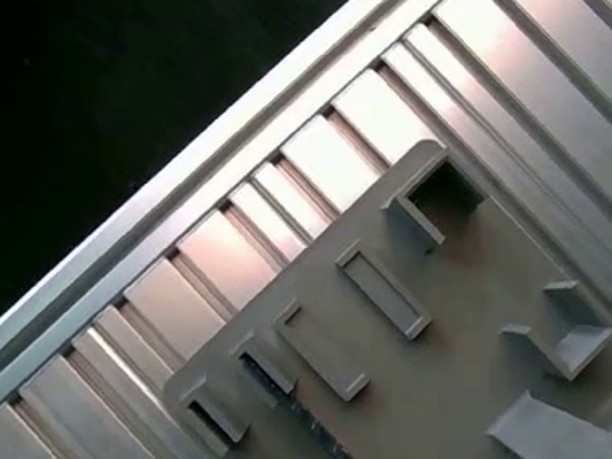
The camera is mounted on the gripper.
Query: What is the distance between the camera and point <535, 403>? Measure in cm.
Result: 32.7 centimetres
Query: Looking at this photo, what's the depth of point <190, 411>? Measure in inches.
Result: 12.7 inches
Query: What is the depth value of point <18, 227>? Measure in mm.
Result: 1213 millimetres
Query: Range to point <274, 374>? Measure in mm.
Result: 323 millimetres
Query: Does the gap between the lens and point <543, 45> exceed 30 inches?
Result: no
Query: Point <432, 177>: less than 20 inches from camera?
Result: yes
